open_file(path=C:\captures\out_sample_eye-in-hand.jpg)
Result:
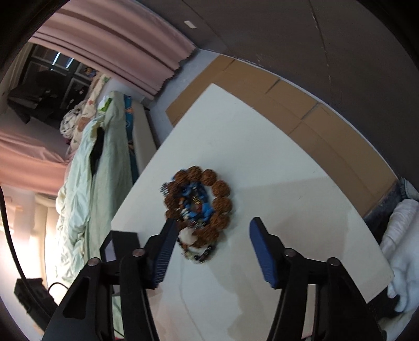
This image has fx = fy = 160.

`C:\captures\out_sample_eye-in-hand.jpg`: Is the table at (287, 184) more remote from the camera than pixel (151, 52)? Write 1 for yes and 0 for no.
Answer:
0
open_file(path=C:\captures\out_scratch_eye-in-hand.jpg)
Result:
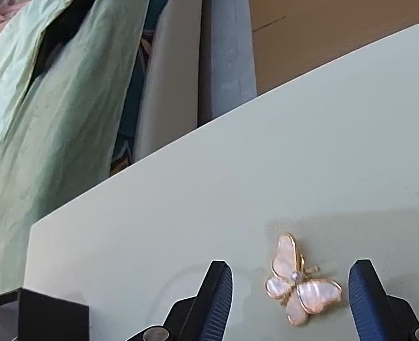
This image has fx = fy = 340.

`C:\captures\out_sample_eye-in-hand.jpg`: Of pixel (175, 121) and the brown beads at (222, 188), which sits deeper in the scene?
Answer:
pixel (175, 121)
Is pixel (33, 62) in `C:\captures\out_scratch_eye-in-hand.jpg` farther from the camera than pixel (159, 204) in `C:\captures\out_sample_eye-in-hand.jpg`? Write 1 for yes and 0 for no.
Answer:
1
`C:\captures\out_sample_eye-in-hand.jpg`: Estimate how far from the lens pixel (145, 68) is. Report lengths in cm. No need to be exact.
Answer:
112 cm
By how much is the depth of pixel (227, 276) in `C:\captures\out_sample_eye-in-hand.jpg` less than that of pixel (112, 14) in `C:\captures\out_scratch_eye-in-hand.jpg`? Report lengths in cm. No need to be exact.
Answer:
49 cm
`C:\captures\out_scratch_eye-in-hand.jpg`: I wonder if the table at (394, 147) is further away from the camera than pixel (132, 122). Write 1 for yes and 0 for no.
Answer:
0
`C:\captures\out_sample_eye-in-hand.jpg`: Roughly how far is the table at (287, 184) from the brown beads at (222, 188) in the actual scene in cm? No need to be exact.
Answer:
7 cm
